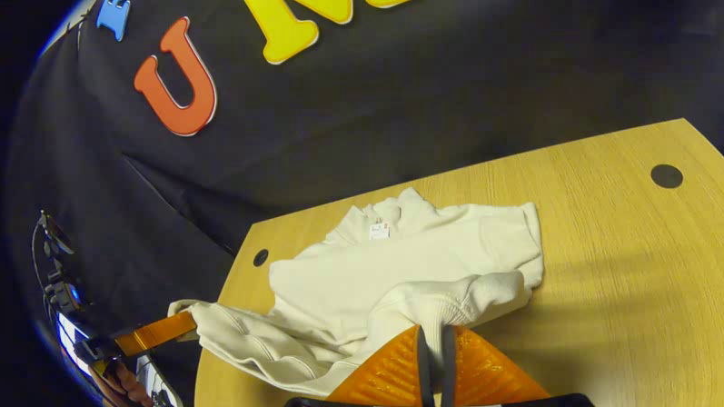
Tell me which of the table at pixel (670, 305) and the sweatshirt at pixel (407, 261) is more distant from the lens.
sweatshirt
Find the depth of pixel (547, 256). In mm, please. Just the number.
314
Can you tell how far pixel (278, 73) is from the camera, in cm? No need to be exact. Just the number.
47
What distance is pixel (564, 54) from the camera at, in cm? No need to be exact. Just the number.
31
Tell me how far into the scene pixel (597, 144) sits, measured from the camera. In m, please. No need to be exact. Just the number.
0.39
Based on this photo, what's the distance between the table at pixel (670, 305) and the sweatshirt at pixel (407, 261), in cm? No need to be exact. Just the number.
37
